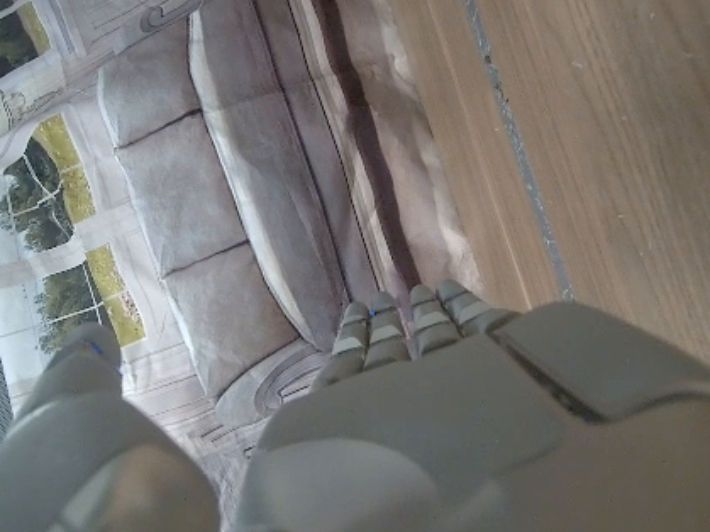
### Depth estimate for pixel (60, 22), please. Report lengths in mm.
646 millimeters

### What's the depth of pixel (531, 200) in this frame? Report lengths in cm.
32.9 centimeters

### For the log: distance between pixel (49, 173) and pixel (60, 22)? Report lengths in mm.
254 millimeters

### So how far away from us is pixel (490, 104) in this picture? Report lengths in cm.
34.7 centimeters

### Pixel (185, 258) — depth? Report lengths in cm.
56.2 centimeters

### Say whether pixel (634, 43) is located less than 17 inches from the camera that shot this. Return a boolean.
True

